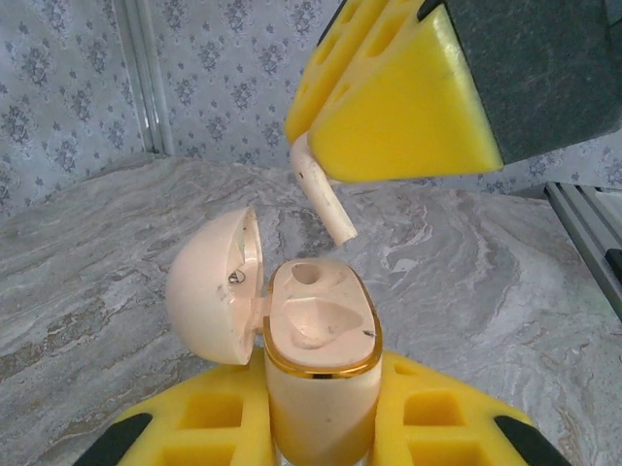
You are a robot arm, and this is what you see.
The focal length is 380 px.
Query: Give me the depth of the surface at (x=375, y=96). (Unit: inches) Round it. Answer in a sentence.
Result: The estimated depth of the surface at (x=375, y=96) from the camera is 3 inches.
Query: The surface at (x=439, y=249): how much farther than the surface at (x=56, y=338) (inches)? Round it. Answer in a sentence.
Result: The extra depth of the surface at (x=439, y=249) over the surface at (x=56, y=338) is 5 inches.
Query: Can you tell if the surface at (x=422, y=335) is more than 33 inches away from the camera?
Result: No.
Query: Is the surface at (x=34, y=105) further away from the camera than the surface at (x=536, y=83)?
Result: Yes.
